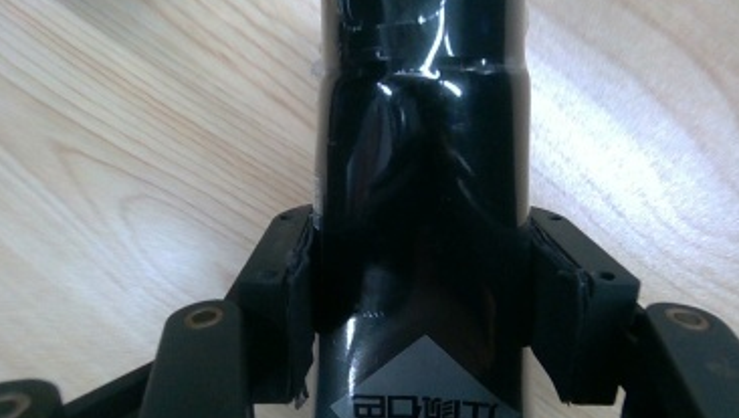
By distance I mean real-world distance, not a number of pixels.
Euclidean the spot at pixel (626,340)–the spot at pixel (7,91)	7.5 inches
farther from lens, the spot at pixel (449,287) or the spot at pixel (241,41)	The spot at pixel (241,41)
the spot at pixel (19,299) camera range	6.1 inches
